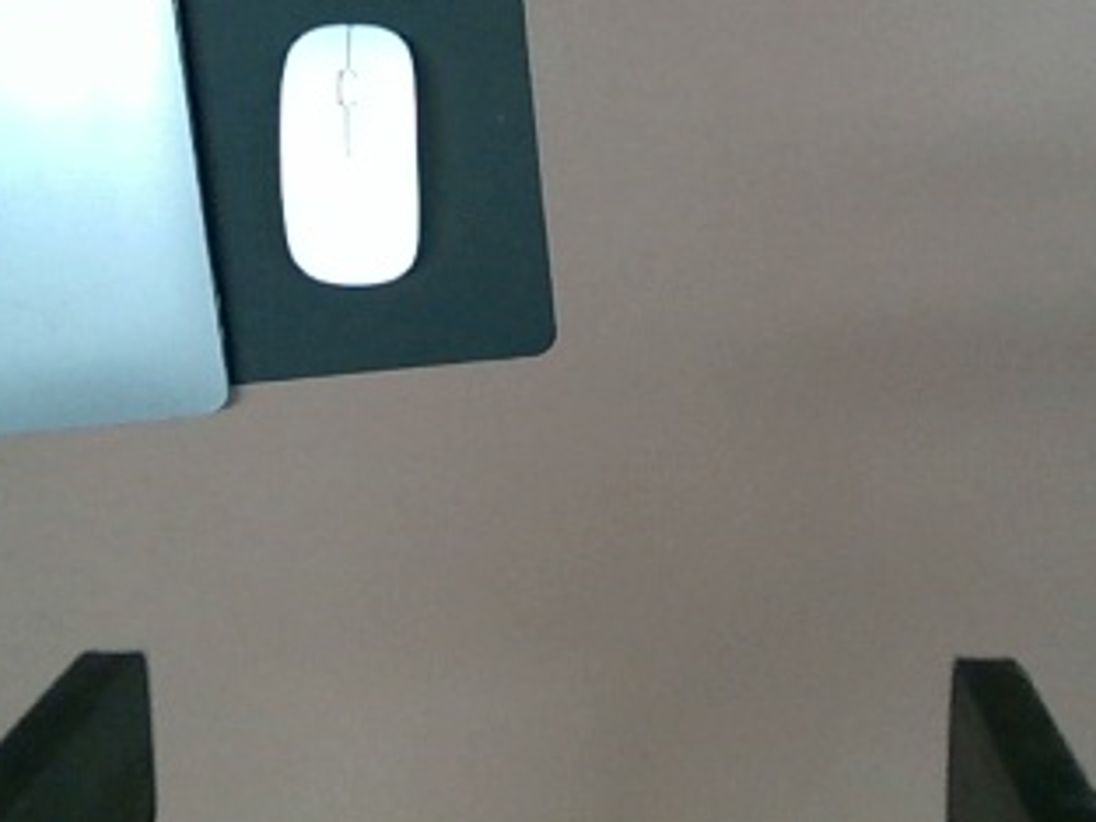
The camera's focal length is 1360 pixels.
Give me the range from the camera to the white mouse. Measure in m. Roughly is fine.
0.58
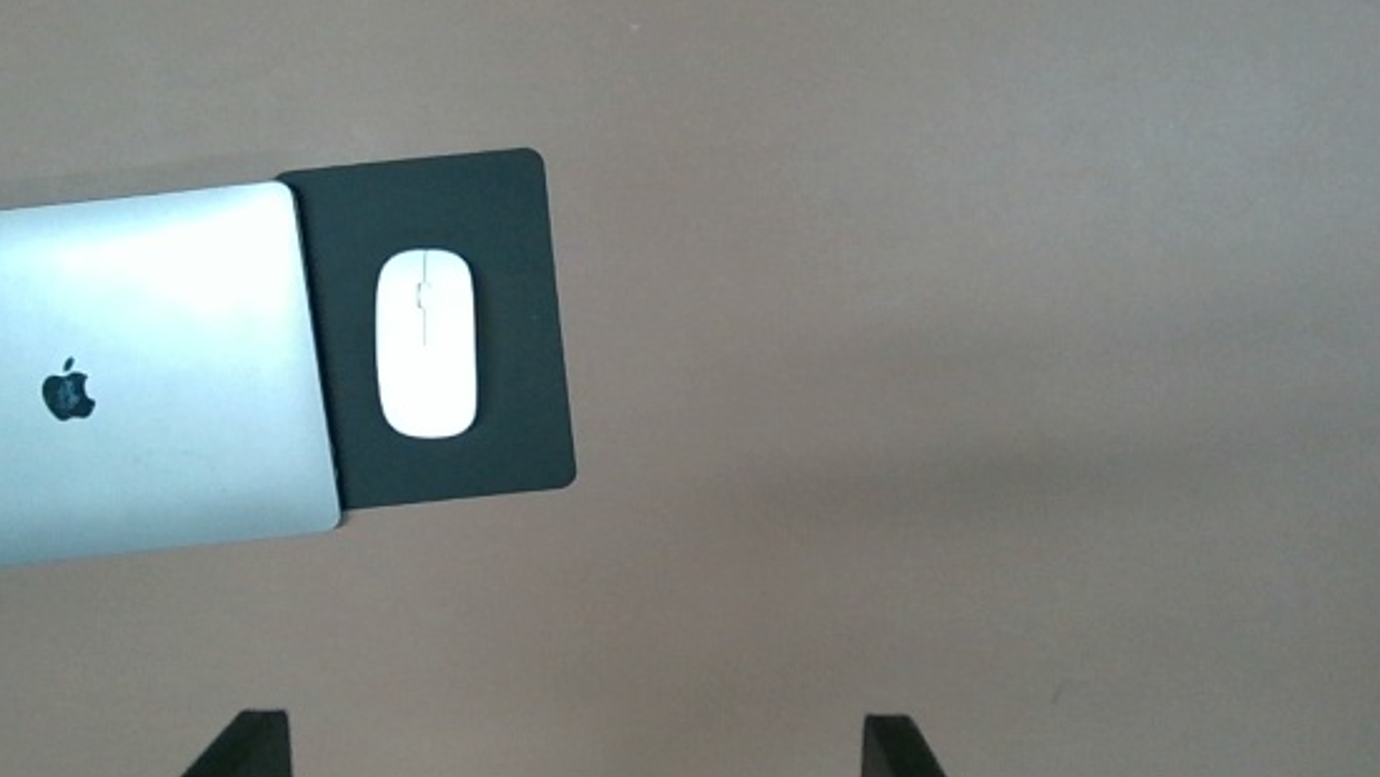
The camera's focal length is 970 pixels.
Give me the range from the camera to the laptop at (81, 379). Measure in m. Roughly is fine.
0.57
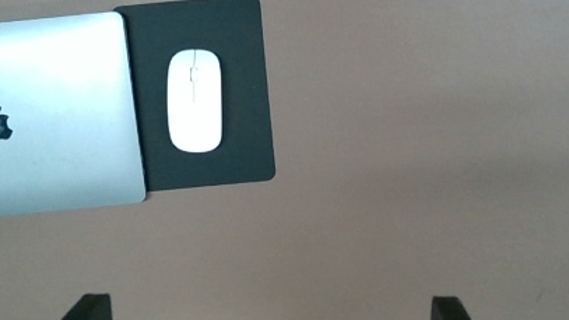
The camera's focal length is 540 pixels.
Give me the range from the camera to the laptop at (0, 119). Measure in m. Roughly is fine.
0.58
